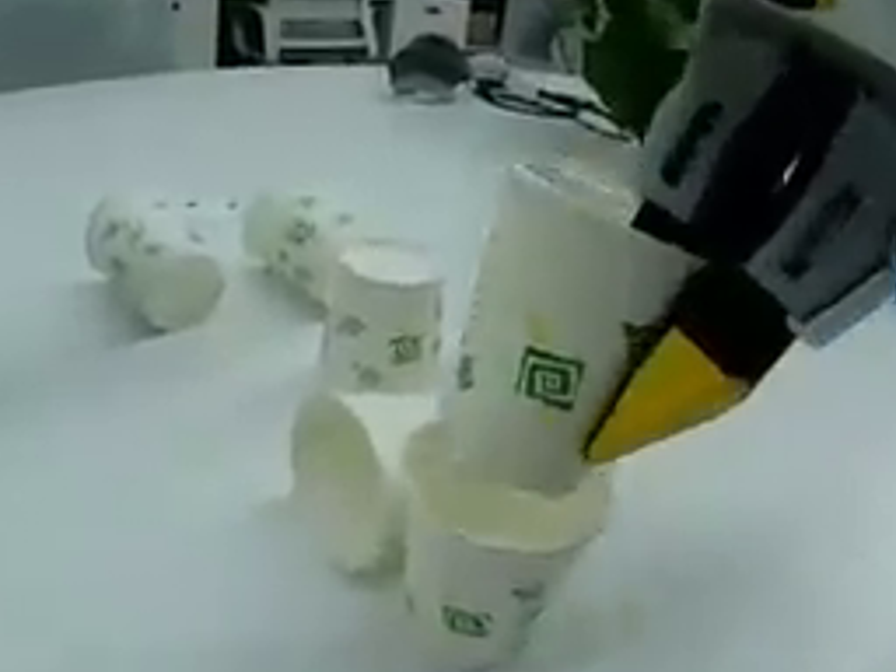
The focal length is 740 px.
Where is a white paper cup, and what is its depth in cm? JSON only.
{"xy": [572, 285], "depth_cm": 18.3}
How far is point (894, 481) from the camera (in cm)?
39.8
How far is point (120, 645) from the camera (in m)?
0.272
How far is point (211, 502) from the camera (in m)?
0.340
